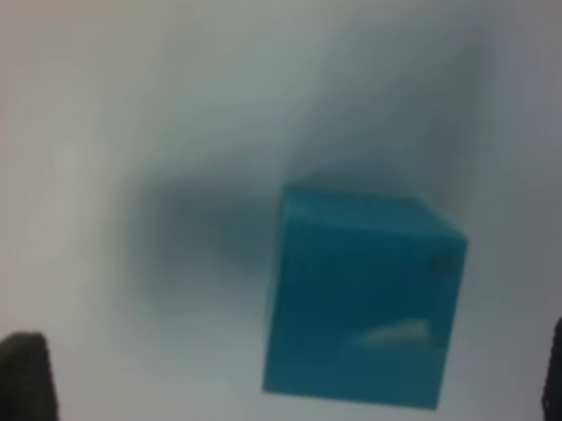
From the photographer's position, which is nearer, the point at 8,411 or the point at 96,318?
the point at 8,411

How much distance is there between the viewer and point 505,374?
0.183 metres

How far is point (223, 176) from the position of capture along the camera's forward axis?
171 millimetres

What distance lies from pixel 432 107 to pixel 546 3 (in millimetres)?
40

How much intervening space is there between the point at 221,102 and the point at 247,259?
4.4 cm

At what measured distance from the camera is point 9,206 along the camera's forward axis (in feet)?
0.557

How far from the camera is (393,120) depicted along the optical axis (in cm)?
17.1

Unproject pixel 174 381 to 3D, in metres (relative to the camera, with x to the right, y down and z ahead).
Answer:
(-0.030, 0.049, 0.179)

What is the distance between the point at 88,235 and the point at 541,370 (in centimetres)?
13.4

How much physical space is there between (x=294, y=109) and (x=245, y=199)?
0.092ft

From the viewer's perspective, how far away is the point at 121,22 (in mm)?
164

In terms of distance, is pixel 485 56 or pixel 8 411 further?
pixel 485 56

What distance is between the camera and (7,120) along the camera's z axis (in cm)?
16.7

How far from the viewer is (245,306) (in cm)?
17.7

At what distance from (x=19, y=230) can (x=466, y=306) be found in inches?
4.95

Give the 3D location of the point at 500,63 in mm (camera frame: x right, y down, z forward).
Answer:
(59, -40, 170)

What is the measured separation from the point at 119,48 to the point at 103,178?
35 mm

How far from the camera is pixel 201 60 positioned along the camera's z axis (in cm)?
16.7

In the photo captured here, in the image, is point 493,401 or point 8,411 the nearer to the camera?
point 8,411

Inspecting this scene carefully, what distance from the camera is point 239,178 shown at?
171mm

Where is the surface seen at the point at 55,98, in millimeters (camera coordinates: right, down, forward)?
(-60, -30, 166)
